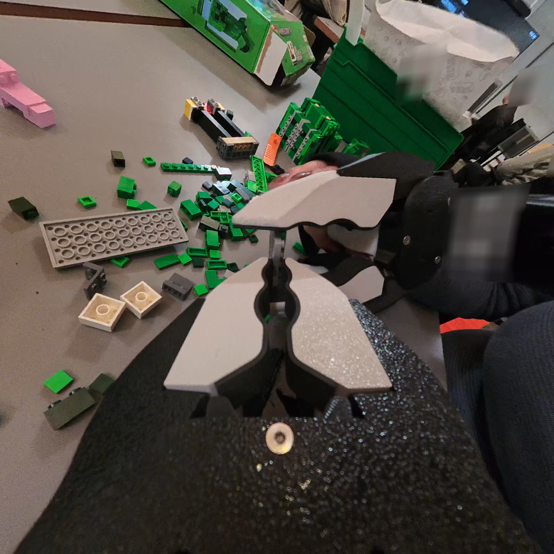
| the green box at pixel [239, 33] observed depth (mm) | 391 |
| the table at pixel [90, 90] range from camera (mm) | 225 |
| direct distance the green box at pixel [239, 33]–the long grey plate at pixel [110, 237] (mm) | 450 |
| the long grey plate at pixel [110, 237] distance from lens (mm) | 159 |
| the table at pixel [90, 90] / point [48, 132] distance (mm) | 79 |
| range offset point [313, 242] behind point [420, 230] (mm) | 77 |
| measured depth of point [222, 41] (mm) | 405 |
| nearer item, point [142, 257] vs point [372, 427] | point [372, 427] |
